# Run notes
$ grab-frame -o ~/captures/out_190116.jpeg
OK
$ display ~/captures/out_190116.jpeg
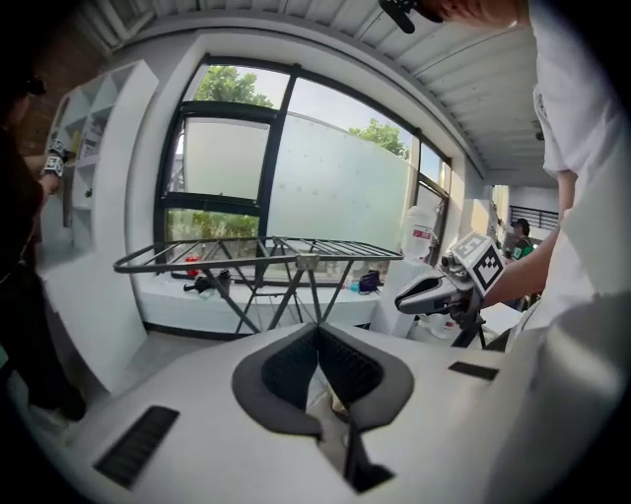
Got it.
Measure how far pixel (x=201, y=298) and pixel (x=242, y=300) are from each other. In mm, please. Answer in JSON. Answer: {"value_mm": 295}
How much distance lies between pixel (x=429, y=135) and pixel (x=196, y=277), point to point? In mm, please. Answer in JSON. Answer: {"value_mm": 3216}
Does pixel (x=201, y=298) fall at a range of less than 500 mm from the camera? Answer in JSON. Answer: {"value": false}
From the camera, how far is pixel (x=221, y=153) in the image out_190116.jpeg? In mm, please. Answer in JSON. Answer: {"value_mm": 1048}
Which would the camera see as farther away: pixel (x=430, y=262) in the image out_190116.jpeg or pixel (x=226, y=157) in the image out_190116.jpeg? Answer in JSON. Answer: {"value": "pixel (x=430, y=262) in the image out_190116.jpeg"}
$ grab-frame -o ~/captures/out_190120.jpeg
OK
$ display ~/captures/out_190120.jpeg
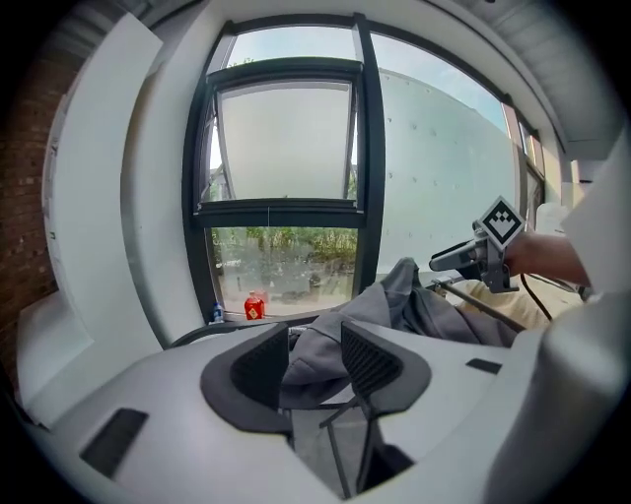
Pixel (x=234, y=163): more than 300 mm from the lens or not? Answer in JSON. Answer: {"value": true}
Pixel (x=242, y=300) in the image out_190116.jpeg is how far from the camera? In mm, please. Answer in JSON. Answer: {"value_mm": 1013}
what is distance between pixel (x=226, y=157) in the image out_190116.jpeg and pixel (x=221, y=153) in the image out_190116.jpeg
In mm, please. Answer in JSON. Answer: {"value_mm": 60}
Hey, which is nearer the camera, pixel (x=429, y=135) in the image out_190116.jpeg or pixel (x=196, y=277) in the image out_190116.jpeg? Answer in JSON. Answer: {"value": "pixel (x=196, y=277) in the image out_190116.jpeg"}
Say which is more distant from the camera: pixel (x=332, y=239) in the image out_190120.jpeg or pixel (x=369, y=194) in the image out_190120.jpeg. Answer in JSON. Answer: {"value": "pixel (x=332, y=239) in the image out_190120.jpeg"}
